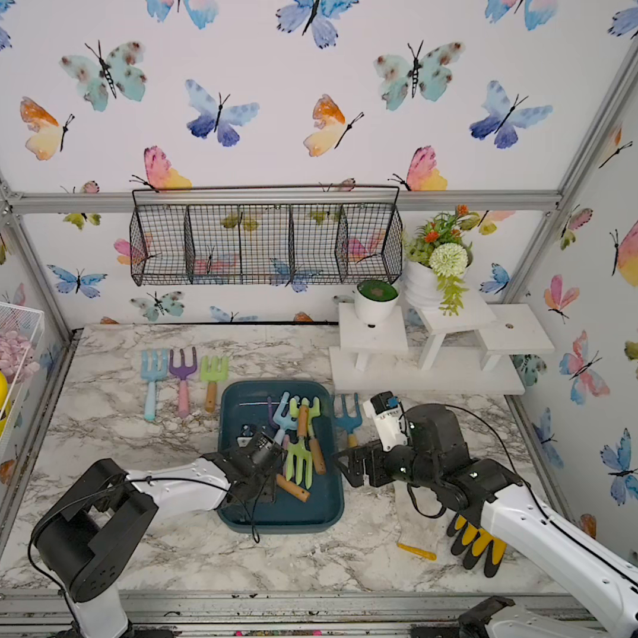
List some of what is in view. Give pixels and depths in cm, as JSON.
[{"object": "purple rake pink handle", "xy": [183, 389], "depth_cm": 110.2}, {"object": "teal fork yellow handle", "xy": [347, 421], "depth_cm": 105.9}, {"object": "white tiered display stand", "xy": [459, 365], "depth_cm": 113.2}]
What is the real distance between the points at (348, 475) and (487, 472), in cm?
21.4
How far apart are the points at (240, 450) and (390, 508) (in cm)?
37.8
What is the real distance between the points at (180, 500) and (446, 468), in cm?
36.3
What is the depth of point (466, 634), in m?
0.66
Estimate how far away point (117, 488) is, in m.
0.52
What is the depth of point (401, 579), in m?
0.83
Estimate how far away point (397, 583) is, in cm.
83.0
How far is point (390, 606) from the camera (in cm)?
82.2
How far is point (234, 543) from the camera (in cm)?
87.5
